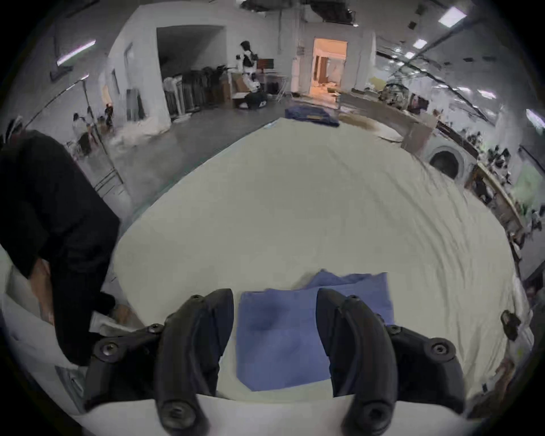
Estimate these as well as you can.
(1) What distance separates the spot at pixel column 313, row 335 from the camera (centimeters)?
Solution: 19.4 cm
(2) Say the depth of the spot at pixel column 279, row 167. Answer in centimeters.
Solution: 43.8 cm
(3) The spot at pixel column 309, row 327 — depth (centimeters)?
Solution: 20.1 cm
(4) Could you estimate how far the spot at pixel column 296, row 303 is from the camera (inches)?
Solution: 8.9 in
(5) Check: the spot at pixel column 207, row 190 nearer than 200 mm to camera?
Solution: no
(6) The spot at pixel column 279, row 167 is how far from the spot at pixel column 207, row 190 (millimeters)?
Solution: 203 mm
